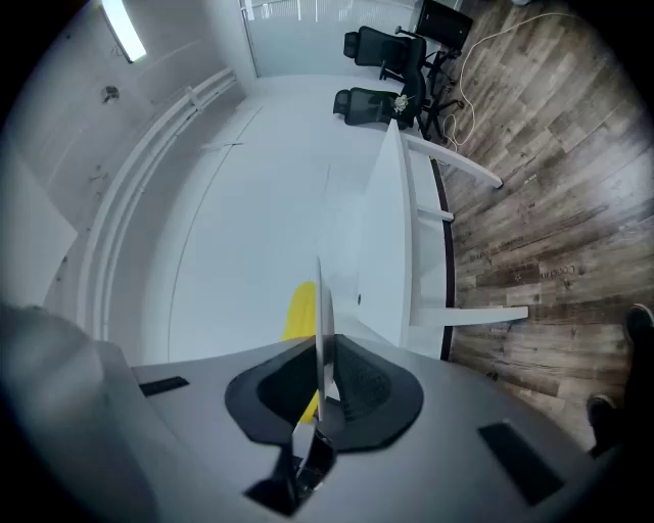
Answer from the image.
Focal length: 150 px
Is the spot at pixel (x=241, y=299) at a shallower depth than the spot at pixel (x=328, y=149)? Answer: yes
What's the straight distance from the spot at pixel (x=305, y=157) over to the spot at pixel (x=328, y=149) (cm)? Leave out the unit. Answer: 24.3
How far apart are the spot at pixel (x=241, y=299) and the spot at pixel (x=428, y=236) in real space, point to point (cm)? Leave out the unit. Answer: 144.4
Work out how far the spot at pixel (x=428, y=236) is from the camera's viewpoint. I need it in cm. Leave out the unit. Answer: 105.8
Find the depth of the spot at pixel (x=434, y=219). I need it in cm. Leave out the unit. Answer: 109.3
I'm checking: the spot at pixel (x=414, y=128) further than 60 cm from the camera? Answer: yes
